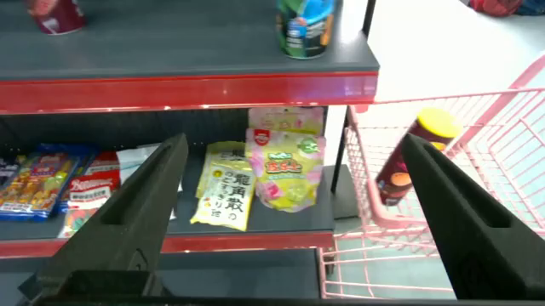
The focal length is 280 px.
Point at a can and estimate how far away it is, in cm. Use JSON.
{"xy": [305, 15], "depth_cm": 30.9}
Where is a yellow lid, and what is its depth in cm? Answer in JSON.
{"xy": [436, 120], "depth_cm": 44.4}
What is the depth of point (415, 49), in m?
2.218
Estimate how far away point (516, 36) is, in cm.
237.8
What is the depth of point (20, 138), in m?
0.812
